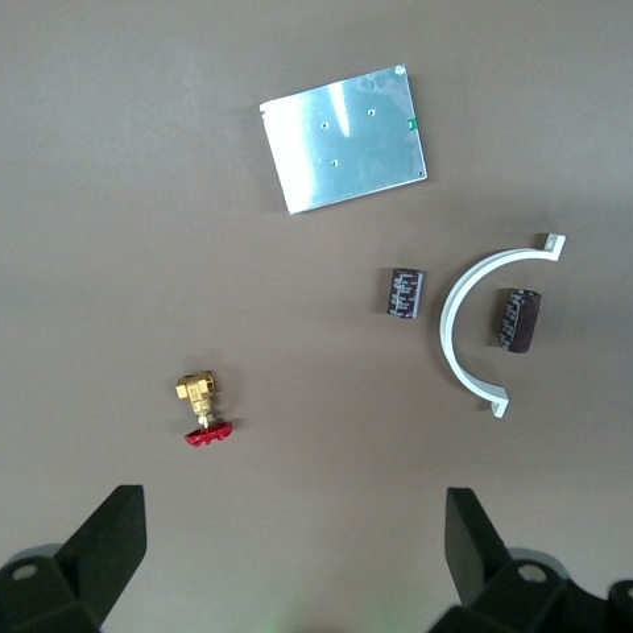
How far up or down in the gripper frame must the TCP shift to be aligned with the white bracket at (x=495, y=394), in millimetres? 47 millimetres down.
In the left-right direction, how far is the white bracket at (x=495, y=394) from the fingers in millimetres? 187 millimetres right.
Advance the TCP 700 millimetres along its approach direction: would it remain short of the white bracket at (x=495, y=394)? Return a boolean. false
